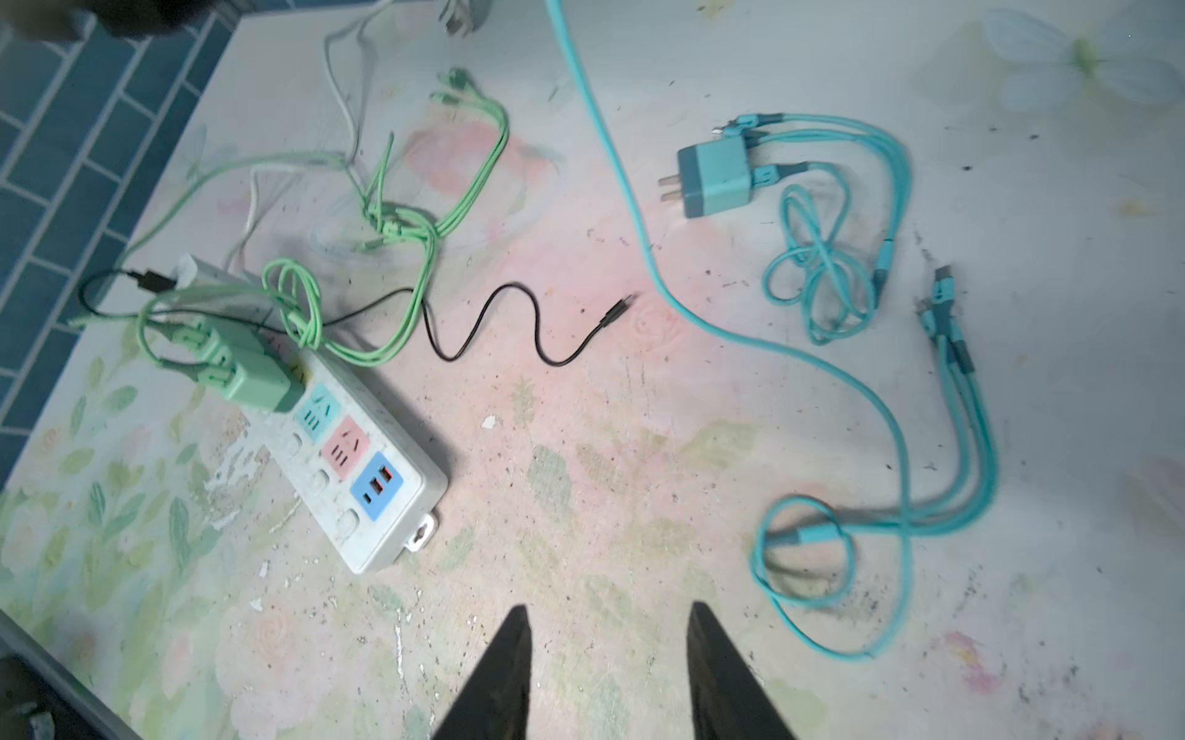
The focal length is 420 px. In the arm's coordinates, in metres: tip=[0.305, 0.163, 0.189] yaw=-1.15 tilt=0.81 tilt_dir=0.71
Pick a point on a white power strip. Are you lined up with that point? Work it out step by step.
White power strip: at (360, 471)
Where the gripper would land if it went straight down: (681, 561)
Offset right in the image ≈ -0.223 m
Offset up in the image ≈ 0.056 m
Image right, in the arm's axes = (cos(yaw), sin(yaw)) = (cos(-1.15), sin(-1.15)) = (0.408, -0.913)
Image up, in the arm's axes = (-sin(yaw), cos(yaw)) = (0.913, 0.408)
Move = offset right * image right + offset up * image up = -0.223 * (0.408, -0.913) + 0.056 * (0.913, 0.408) = (-0.040, 0.226) m
New position = tip + move = (0.305, 0.163) + (-0.040, 0.226) = (0.265, 0.389) m
Distance to move = sqrt((-0.040)^2 + 0.226^2) = 0.230 m
Lined up (within 0.02 m)? 0.230 >= 0.02, so no
